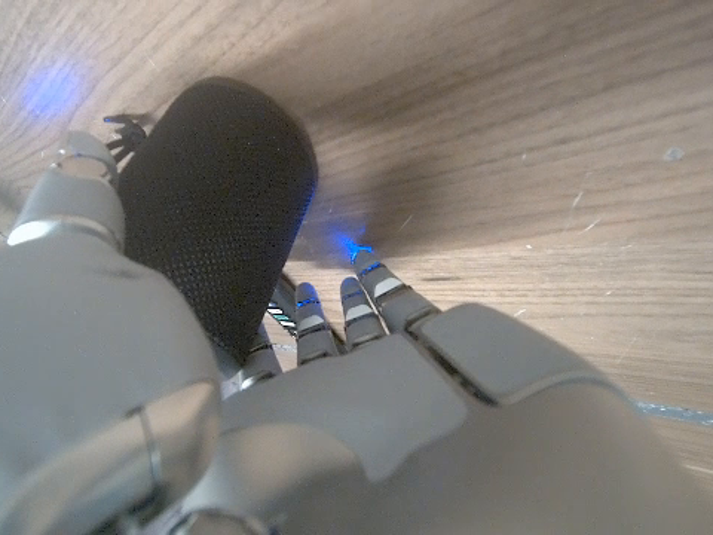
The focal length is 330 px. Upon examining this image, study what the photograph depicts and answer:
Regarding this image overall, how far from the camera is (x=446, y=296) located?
0.711 ft

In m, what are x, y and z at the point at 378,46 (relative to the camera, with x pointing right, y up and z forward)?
(0.006, 0.069, 0.118)

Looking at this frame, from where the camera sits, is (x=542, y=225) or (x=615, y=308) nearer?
(x=542, y=225)

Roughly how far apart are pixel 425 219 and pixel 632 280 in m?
0.090

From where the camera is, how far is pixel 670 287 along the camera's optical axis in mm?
164

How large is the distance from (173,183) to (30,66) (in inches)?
6.06

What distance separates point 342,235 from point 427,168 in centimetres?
6.8

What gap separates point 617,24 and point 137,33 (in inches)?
6.74

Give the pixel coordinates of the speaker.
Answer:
(216, 223)

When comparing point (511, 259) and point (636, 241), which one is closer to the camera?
point (636, 241)

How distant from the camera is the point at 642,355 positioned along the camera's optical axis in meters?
0.205

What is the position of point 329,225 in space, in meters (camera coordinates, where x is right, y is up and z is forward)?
(-0.018, 0.023, 0.198)

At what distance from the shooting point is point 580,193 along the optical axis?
141 mm

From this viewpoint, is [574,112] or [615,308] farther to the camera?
[615,308]

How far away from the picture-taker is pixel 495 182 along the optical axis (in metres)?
0.147

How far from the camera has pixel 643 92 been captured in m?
0.111

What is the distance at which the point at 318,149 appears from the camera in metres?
0.158

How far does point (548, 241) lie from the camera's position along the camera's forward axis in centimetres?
16.3
